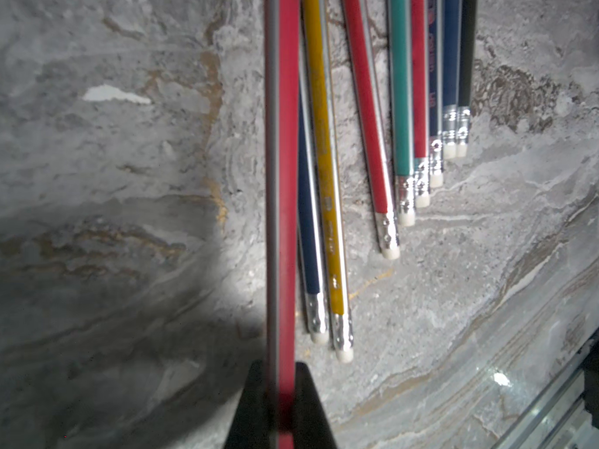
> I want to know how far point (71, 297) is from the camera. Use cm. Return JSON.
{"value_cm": 7.3}
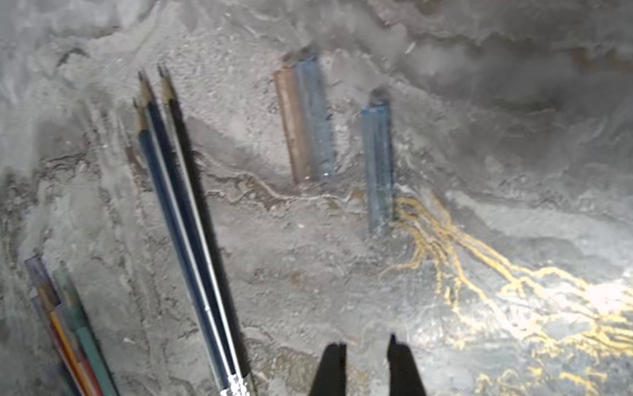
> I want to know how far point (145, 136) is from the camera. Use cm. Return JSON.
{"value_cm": 24.2}
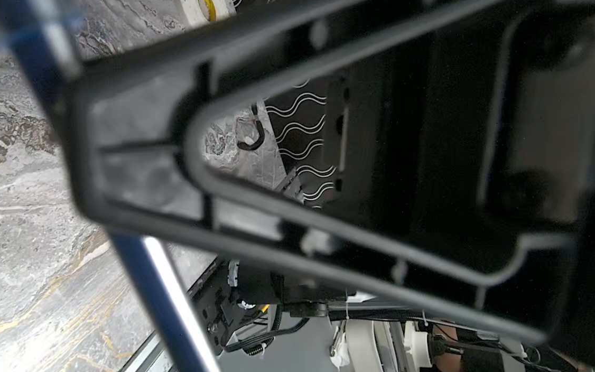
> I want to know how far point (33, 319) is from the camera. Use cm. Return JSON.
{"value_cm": 21.5}
